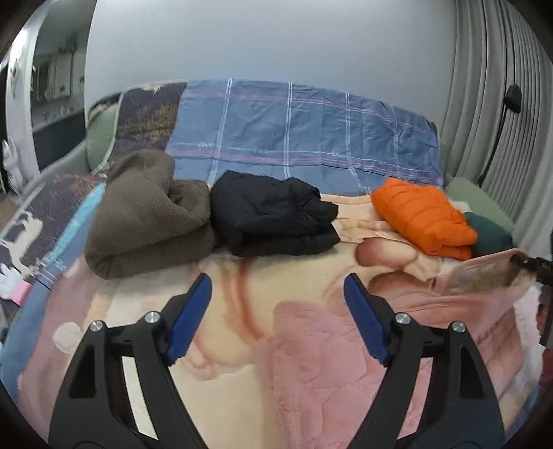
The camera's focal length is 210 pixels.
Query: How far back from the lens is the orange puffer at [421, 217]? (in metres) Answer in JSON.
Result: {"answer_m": 0.464}
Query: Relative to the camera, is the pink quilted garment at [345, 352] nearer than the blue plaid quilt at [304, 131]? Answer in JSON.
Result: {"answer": true}
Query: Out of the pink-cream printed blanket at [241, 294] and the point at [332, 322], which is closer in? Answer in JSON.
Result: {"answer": "point at [332, 322]"}
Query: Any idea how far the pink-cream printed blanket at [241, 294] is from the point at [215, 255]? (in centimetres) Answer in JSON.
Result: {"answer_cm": 10.3}
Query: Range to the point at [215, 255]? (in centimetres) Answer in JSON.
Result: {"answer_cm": 38.3}
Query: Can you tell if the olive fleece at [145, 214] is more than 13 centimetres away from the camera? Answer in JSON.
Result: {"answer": true}
